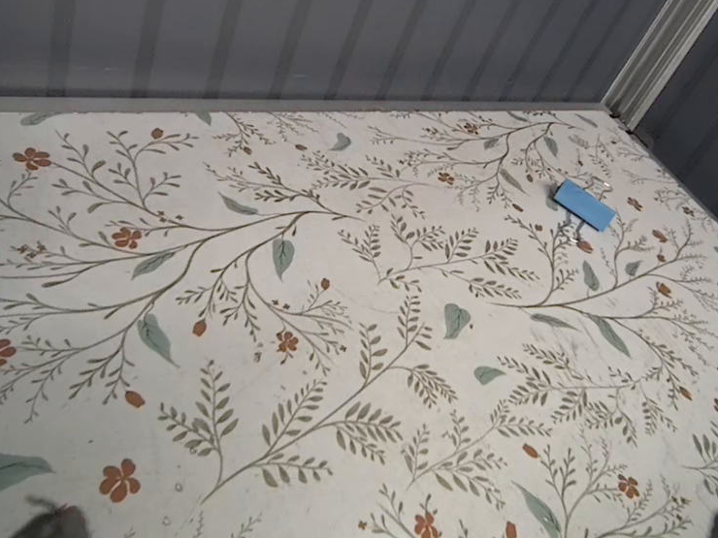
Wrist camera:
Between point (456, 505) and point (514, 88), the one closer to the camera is point (456, 505).
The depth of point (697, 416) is 17.8 inches.
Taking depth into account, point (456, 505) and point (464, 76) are 16.6 inches apart.
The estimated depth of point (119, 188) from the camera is 15.7 inches.
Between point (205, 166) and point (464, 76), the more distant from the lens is point (464, 76).
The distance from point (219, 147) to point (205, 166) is 1.0 inches.
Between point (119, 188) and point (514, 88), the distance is 18.1 inches.
